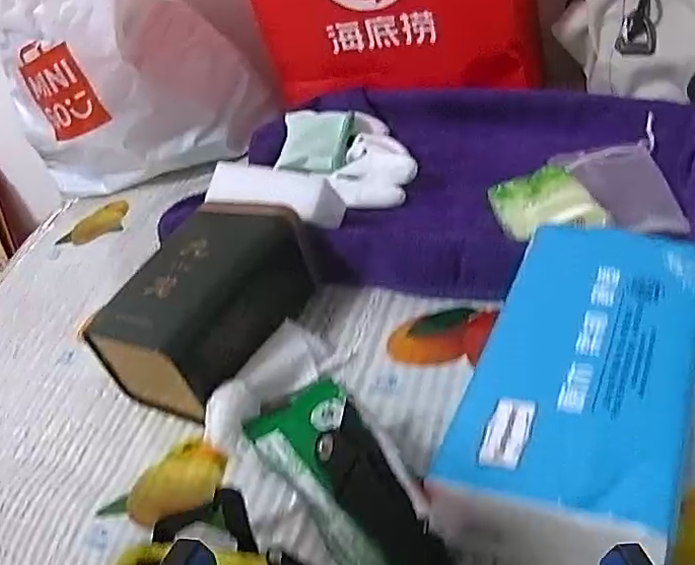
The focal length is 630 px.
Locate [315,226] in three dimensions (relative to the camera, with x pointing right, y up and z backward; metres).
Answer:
(-0.020, 0.034, -0.376)

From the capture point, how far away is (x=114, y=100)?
1.679 ft

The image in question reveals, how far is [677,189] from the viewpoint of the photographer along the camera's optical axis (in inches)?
14.76

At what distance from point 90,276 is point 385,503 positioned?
0.36 meters

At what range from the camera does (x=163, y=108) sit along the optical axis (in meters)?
0.53

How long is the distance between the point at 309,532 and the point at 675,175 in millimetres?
328

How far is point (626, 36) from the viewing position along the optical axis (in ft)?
1.40

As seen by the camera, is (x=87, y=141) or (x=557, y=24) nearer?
(x=557, y=24)

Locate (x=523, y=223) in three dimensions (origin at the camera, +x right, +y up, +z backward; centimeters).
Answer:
(9.9, 3.5, -34.6)

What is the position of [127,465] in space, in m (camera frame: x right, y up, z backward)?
(-0.125, -0.098, -0.324)

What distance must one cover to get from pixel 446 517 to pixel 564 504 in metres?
0.05

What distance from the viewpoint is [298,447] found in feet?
0.97

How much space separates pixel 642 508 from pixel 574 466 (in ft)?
0.09

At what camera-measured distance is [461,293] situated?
350 millimetres

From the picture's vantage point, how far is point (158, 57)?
0.50 m

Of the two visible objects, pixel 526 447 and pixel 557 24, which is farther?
pixel 557 24

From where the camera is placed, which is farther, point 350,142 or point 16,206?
point 16,206

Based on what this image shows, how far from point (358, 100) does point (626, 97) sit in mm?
224

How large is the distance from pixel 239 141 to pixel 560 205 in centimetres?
33.5

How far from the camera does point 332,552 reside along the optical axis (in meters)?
0.25

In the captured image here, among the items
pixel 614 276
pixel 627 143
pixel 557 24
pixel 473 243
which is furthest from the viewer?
pixel 557 24

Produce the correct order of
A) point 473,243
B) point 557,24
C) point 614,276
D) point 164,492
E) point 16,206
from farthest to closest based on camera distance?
1. point 16,206
2. point 557,24
3. point 473,243
4. point 164,492
5. point 614,276

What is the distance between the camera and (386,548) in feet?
0.78
